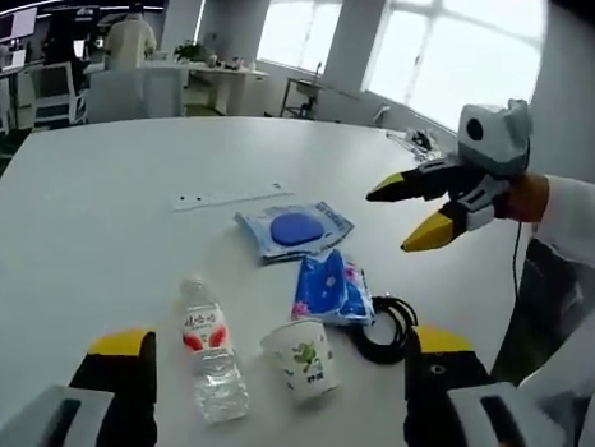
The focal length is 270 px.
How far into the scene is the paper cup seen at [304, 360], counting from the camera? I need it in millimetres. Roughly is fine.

244 mm

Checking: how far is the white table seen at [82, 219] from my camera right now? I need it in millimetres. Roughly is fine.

368 mm

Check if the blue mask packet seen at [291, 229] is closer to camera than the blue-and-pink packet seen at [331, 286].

No

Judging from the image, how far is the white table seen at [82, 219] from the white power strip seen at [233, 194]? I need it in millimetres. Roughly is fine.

317 mm

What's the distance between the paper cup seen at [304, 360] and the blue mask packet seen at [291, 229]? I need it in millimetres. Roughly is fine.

279 mm

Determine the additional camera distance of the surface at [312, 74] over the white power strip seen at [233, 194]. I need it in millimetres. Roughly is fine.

2579 mm

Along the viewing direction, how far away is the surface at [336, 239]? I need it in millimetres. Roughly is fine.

508 mm

